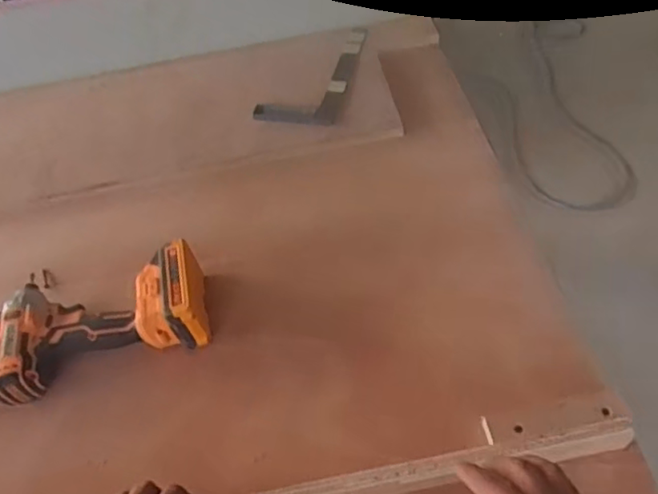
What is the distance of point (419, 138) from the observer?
858mm

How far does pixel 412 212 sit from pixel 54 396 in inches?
18.50

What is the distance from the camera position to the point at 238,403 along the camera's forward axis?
0.659 metres

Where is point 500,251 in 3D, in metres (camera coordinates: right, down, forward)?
(0.201, 0.005, 0.711)

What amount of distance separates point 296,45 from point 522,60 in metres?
1.601

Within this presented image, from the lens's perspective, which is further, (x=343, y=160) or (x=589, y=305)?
(x=589, y=305)

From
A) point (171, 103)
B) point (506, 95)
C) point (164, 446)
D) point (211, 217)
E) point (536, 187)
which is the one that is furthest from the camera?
point (506, 95)

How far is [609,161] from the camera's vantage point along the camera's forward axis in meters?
2.013

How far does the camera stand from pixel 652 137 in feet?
6.642

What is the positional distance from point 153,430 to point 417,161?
0.472 meters

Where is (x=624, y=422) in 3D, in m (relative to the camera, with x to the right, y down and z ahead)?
(0.278, 0.165, 0.567)

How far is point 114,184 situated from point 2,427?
1.161ft

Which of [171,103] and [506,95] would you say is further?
[506,95]

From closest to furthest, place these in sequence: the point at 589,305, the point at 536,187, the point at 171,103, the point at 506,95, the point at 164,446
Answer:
the point at 164,446 → the point at 171,103 → the point at 589,305 → the point at 536,187 → the point at 506,95

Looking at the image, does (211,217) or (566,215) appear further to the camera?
(566,215)

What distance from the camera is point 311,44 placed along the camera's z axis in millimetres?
1027

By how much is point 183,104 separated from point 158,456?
1.800ft

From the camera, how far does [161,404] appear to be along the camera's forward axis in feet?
2.190

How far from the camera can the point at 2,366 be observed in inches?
25.91

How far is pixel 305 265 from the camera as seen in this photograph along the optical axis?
2.560 ft

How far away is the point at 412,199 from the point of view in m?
0.797

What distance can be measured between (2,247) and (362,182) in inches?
19.56

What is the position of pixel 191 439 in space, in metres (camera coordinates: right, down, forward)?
(-0.142, 0.200, 0.637)
